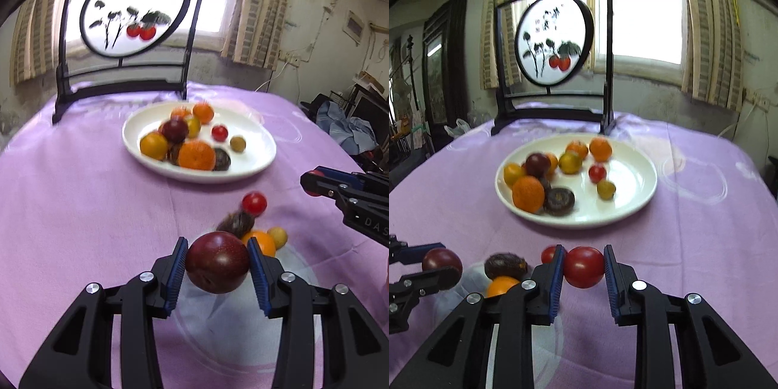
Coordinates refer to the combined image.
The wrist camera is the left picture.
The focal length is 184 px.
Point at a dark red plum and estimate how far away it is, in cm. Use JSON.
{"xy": [218, 262], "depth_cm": 9.7}
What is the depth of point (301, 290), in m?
0.064
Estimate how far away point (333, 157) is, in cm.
38.9
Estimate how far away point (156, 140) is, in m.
0.215
